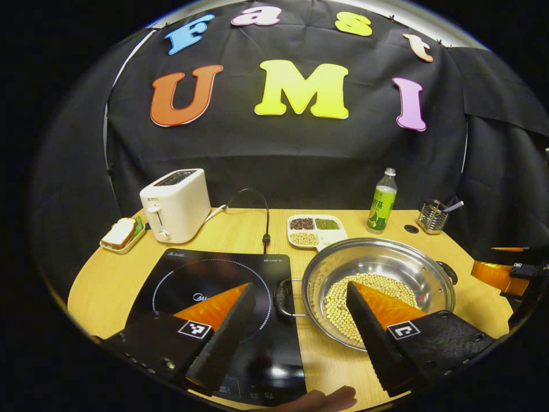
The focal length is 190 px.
Estimate the distance between the camera and point (284, 276).
[A] 293 mm
[B] 468 mm
Answer:
A
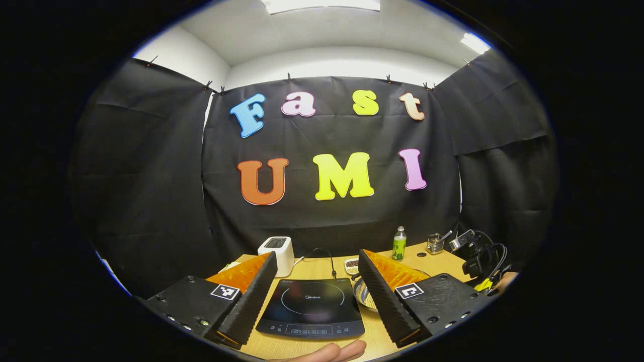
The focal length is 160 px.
Estimate the distance between the camera and point (312, 226).
[A] 1789 mm
[B] 879 mm
Answer:
B
